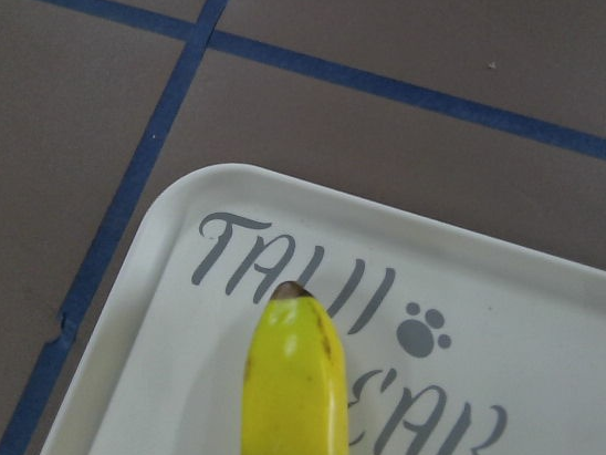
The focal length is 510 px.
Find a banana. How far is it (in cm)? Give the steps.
Position in the image: (295, 406)
Endpoints: (244, 378), (345, 378)
Span in pixels = 345 − 244 = 101 px
Real span ≈ 3.2 cm
Depth = focal length × real span / span in pixels = 510 × 3.2 / 101 = 16.2 cm
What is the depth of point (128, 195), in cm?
20.9
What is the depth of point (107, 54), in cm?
22.9
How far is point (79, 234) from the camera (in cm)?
20.4
